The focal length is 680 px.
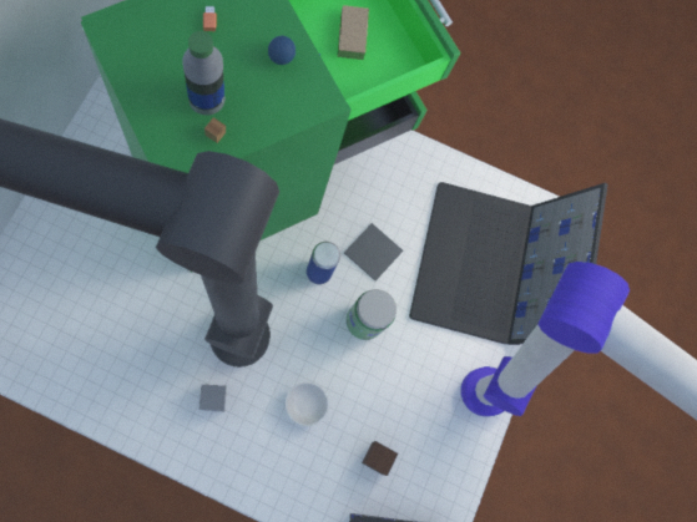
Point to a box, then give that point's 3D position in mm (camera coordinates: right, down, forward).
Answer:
[353, 33], at (7, -360, 1089)

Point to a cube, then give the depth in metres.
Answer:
(379, 457), 1.260 metres

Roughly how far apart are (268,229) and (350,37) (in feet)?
1.36

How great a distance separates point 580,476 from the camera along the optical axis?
6.466ft

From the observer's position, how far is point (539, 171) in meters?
2.21

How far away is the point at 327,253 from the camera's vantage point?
1256 mm

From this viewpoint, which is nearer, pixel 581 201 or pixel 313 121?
pixel 313 121

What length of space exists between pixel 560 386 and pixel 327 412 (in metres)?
0.97

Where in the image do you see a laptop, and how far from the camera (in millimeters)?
[500,259], 1434 millimeters

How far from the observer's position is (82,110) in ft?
4.59

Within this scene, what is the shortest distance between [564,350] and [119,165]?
58.2 cm

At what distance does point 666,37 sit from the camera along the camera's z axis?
7.897 feet

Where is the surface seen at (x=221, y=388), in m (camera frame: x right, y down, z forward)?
(-0.236, 0.236, 1.249)

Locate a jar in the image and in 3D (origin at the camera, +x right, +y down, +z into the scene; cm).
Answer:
(370,314), at (4.0, 9.6, 123.7)

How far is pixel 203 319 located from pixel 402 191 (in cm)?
49.3

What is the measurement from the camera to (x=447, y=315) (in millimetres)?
1386

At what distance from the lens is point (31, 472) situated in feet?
5.74

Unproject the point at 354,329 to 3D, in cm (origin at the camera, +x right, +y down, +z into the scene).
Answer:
(1.1, 13.1, 131.0)

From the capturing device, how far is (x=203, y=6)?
39.09 inches
